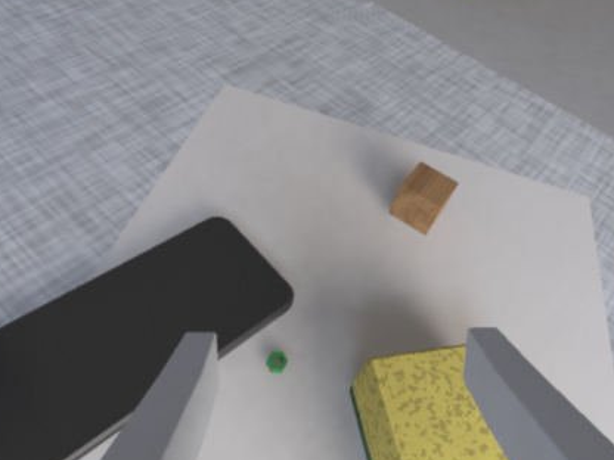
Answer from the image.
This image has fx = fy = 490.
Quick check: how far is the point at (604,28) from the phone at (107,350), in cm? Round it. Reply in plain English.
About 256 centimeters apart.
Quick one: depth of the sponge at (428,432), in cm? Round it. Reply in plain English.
Looks like 21 centimeters.
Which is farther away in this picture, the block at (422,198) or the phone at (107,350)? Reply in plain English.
It's the block.
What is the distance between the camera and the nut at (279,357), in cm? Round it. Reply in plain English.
Close to 25 centimeters.
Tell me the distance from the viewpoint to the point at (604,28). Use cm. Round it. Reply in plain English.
About 215 centimeters.
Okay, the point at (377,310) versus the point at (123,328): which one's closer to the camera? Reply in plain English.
That's the point at (123,328).
